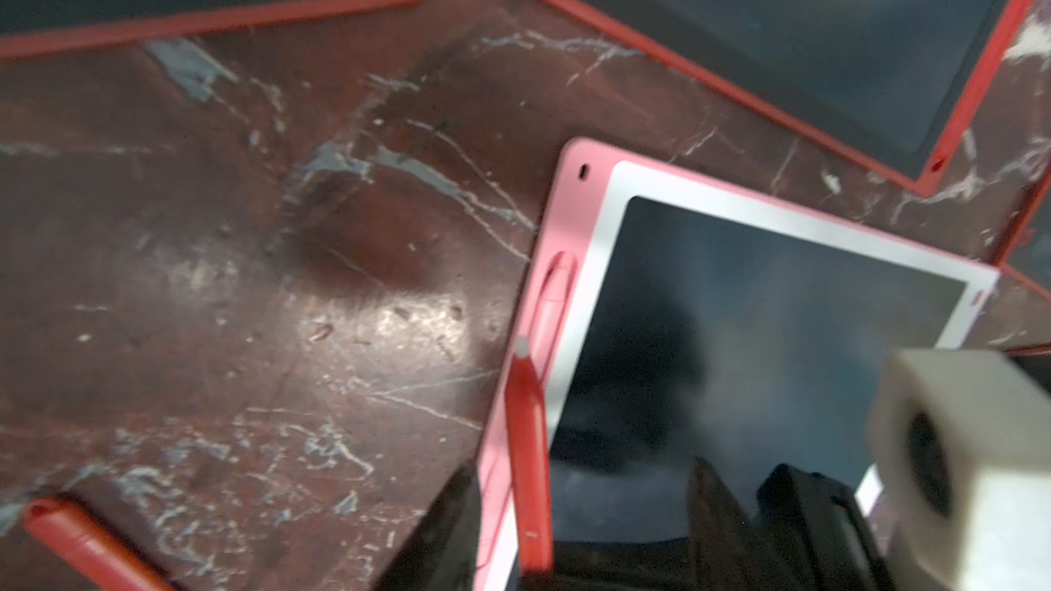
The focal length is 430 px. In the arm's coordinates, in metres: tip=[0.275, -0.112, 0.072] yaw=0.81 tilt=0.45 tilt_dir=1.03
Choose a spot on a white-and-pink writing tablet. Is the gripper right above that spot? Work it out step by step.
White-and-pink writing tablet: pixel (571, 224)
Spot straight below the gripper: (513, 343)
Gap right in the picture ≈ 0.019 m
Gap up in the picture ≈ 0.036 m
Picture right, in the arm's axes = (cos(yaw), sin(yaw)) = (cos(0.81), sin(0.81)) = (0.689, 0.724)
Picture up, in the arm's axes = (-sin(yaw), cos(yaw)) = (-0.724, 0.689)
Move = gap right · picture right + gap up · picture up = 0.019 · (0.689, 0.724) + 0.036 · (-0.724, 0.689) = (-0.013, 0.039) m
New position = tip + move = (0.275, -0.112) + (-0.013, 0.039) = (0.262, -0.073) m
Length of the move = √((-0.013)² + 0.039²) = 0.041 m
Lined up (within 0.02 m)? 0.041 ≥ 0.02, so no
